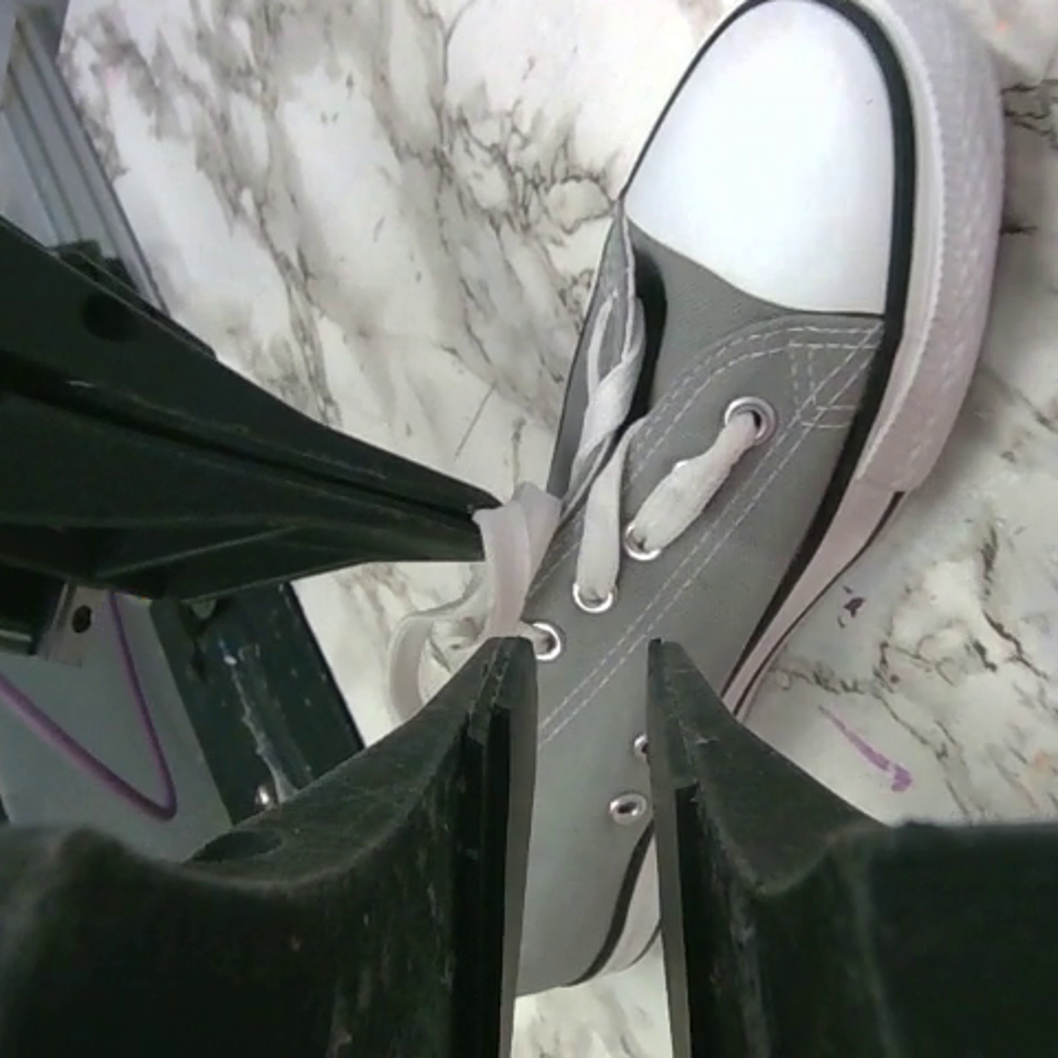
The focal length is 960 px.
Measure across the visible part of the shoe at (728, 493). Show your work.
True size ≈ 6.8 cm
Opposite edges: (565, 410), (852, 556)
Size in the image = √((852 - 565)² + (556 - 410)²) = 322 px
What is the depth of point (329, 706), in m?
0.385
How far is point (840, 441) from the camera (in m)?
0.179
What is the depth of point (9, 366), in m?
0.152
